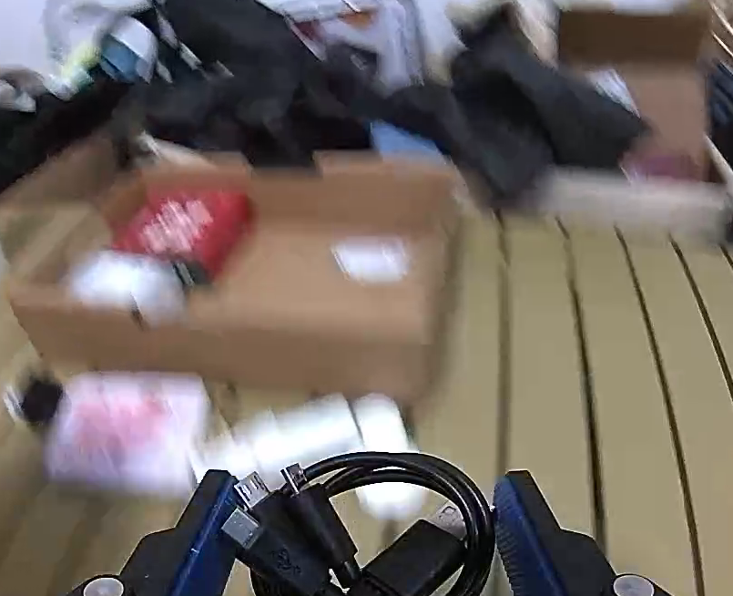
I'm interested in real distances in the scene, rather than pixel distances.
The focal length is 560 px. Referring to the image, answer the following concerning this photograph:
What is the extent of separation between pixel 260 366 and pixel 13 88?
0.759m

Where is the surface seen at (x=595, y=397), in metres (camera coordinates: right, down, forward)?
(0.152, 0.065, 0.348)

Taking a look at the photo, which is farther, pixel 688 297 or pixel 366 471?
pixel 688 297

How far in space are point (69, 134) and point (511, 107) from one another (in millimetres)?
641

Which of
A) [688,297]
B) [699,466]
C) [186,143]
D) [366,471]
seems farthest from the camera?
[186,143]

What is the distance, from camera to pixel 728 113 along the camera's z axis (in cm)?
60.4

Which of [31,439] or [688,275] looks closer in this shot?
[31,439]

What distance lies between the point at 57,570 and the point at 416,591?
25.5 cm

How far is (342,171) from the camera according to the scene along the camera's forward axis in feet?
1.575

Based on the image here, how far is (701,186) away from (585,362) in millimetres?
392

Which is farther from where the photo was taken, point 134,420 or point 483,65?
point 483,65

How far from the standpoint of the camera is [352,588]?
11.6 cm

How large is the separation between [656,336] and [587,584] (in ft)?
1.216

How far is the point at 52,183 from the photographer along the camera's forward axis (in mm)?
717

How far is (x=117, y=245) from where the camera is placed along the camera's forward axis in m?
0.463

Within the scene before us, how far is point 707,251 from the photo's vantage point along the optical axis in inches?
18.83

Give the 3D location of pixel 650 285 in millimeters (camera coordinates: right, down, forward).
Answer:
(243, -13, 438)

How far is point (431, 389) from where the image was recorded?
36.3cm

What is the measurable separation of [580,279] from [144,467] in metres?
0.363

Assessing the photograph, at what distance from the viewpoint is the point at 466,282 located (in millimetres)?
453

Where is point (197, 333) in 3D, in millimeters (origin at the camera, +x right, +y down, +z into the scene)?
(-106, 21, 339)

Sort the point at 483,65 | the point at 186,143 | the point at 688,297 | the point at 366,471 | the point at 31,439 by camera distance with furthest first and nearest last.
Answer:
the point at 186,143, the point at 483,65, the point at 688,297, the point at 31,439, the point at 366,471

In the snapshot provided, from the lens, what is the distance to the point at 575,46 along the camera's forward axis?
0.587m
